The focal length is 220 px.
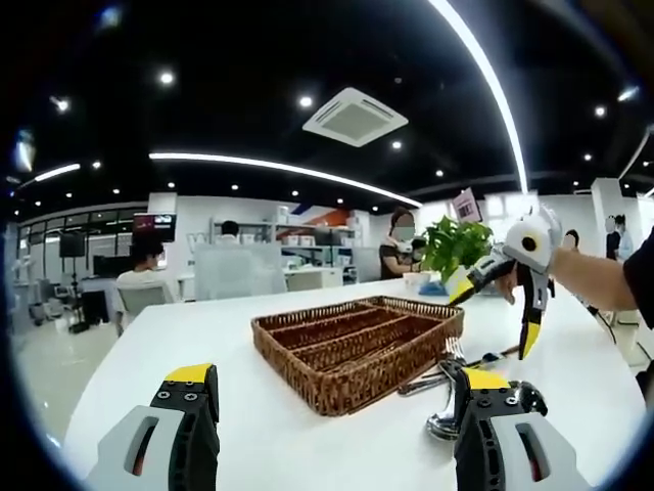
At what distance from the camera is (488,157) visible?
2.676 meters

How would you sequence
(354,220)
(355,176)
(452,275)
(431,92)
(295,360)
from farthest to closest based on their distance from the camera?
(354,220)
(355,176)
(431,92)
(452,275)
(295,360)

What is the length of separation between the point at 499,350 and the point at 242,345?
46.0cm

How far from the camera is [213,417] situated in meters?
0.064

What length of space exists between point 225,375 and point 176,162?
4.030 metres

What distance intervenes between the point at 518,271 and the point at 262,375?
0.400 metres

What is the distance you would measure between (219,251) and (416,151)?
3225 millimetres

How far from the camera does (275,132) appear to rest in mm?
2385

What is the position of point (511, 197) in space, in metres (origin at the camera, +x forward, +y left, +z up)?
(3.313, -3.670, 1.412)

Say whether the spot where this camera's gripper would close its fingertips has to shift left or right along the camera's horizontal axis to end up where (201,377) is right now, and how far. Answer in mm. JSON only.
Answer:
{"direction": "left", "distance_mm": 63}

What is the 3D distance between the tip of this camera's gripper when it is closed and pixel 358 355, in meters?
0.203

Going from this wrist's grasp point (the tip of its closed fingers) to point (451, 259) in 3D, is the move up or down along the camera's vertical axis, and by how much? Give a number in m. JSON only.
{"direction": "up", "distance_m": 0.070}

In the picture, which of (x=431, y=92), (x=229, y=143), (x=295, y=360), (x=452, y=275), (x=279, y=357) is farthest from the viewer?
(x=229, y=143)

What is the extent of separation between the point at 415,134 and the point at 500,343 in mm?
3030

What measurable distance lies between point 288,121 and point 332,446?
2.886 metres

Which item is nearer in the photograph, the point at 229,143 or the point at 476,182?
the point at 229,143

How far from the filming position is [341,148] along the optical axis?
294.6cm

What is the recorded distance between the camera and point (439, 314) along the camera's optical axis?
0.424m

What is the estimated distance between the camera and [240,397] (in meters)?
0.198

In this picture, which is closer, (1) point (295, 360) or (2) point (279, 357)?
(1) point (295, 360)

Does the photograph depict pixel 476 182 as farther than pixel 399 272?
Yes

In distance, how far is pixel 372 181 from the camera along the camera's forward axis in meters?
4.195

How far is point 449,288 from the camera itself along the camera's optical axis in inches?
30.27

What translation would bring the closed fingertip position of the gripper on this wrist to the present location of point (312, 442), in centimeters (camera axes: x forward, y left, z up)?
(1.6, 2.0, -10.4)

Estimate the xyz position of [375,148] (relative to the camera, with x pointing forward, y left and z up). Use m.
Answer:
(2.954, -0.575, 1.784)

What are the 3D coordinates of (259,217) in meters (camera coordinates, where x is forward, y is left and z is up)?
(4.327, 1.696, 1.009)

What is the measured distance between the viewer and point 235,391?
0.210 meters
